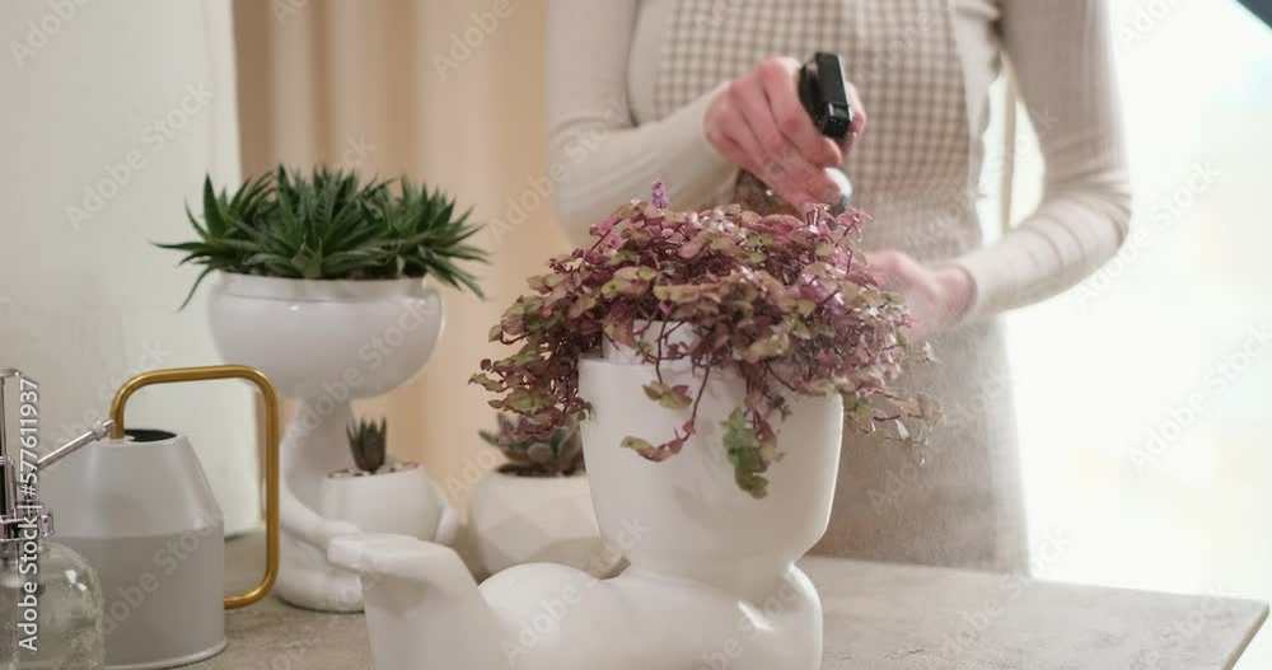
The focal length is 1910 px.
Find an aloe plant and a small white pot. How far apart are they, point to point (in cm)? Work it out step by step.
Aloe plant: pixel (331, 229), depth ≈ 128.8 cm
Small white pot: pixel (537, 524), depth ≈ 130.9 cm
Difference across the image ≈ 24.4 cm
Depth difference = 130.9 − 128.8 = 2.1 cm
Total distance = √(difference across the image² + depth difference²) = √(24.4² + 2.1²) = 24.5 cm
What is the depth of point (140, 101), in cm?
148.3
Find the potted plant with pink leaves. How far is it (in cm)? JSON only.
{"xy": [709, 338], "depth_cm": 99.8}
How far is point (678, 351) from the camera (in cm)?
100.6
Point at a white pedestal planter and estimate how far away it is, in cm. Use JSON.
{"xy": [326, 380], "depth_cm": 131.5}
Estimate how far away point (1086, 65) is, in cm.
154.6
